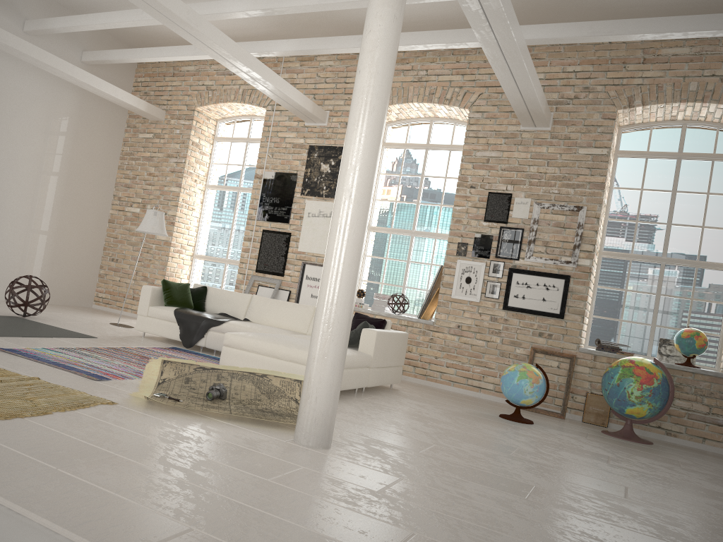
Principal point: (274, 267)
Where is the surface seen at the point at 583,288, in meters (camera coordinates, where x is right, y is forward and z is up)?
(3.68, 7.51, -0.25)

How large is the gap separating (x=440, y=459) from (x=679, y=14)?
6.21 meters

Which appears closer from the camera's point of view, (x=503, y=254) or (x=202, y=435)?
(x=202, y=435)

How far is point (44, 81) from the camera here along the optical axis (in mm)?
9951

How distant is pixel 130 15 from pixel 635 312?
7544mm

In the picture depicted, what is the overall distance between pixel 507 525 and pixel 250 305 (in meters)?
5.47

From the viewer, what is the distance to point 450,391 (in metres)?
8.07

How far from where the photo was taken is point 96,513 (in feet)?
7.63

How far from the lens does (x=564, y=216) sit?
7.70m

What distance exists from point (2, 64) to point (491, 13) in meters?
7.15

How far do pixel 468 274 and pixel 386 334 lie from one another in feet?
6.70

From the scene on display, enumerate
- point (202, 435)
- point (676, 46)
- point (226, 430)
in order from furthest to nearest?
point (676, 46) > point (226, 430) > point (202, 435)

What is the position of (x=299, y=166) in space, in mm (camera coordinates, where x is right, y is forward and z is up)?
(372, 9643, 1546)

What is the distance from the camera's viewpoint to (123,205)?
37.3 ft

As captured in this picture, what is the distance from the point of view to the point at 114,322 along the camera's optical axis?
9482 mm

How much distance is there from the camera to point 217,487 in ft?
9.34

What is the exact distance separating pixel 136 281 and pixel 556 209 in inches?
268

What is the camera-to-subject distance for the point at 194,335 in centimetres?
762

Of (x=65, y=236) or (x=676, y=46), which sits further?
(x=65, y=236)

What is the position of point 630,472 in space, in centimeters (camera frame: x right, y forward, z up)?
(273, 483, -157)

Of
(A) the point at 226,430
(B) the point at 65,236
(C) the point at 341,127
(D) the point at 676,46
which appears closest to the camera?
(A) the point at 226,430

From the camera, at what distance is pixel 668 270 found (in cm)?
770

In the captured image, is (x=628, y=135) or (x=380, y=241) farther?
(x=380, y=241)
